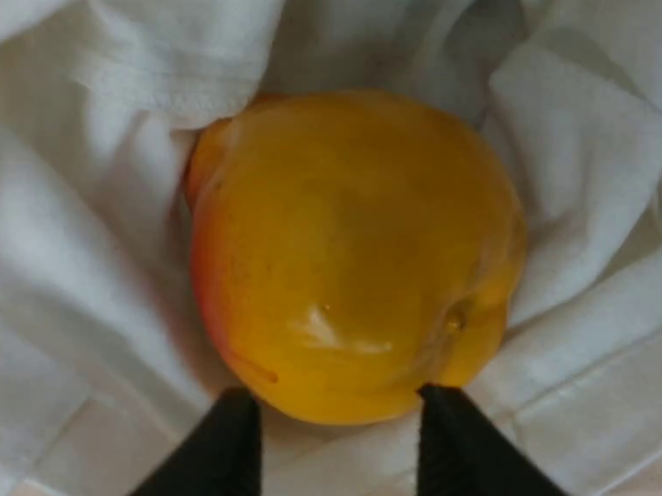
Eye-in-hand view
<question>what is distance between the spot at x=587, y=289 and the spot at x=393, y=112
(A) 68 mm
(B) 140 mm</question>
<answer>A</answer>
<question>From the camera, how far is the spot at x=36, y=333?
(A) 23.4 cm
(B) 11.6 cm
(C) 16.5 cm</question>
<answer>C</answer>
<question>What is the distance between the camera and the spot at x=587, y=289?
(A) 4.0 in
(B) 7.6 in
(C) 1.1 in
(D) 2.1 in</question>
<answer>B</answer>
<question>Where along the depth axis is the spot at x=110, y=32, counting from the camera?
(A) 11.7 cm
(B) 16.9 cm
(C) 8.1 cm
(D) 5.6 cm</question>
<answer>B</answer>
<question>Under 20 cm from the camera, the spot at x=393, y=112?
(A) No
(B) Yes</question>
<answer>B</answer>
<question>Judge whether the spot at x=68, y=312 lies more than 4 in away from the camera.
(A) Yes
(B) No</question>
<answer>A</answer>
